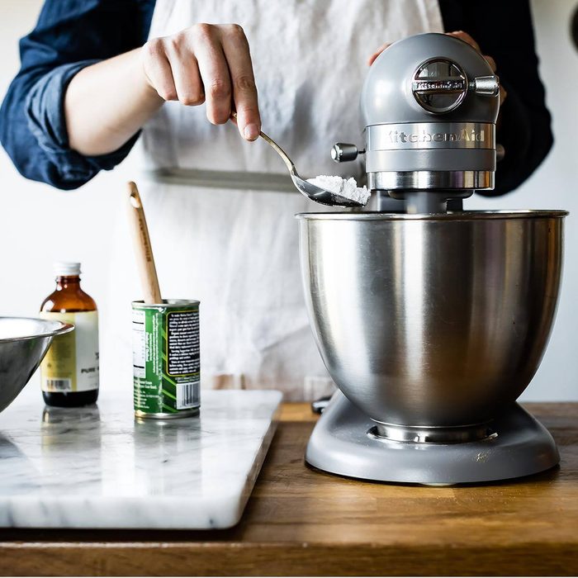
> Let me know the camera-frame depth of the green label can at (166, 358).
115.4 cm
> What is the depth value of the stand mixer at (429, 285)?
97.5 cm
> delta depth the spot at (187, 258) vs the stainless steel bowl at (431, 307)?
45.0 cm
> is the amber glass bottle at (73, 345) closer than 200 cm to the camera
Yep
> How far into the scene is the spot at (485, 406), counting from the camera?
101.6 cm
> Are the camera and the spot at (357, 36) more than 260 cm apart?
Nope
